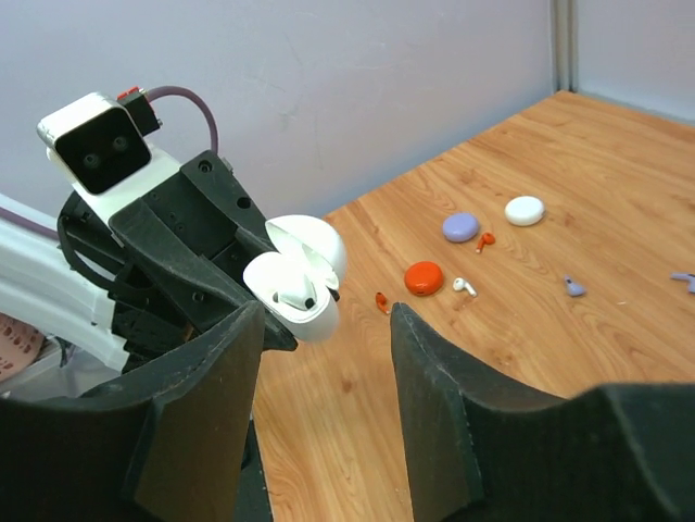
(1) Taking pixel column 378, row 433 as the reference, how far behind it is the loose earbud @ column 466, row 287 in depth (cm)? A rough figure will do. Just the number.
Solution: 9
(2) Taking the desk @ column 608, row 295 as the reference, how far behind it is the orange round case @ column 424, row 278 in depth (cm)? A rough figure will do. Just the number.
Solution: 9
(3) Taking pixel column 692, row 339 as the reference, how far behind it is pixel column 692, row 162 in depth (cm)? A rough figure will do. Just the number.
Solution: 16
